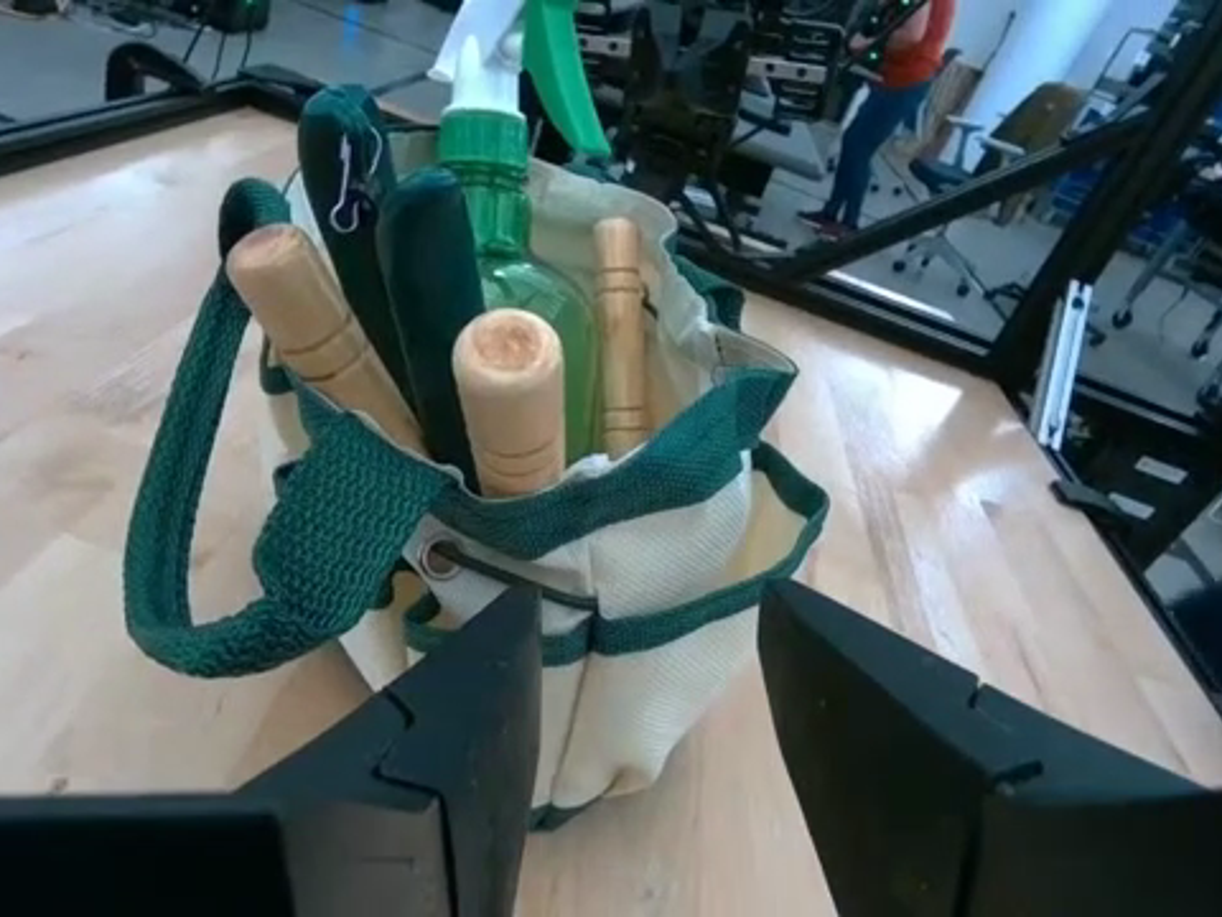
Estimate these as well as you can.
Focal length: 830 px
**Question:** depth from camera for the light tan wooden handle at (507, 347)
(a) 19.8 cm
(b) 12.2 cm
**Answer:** b

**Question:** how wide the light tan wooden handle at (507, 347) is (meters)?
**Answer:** 0.016 m

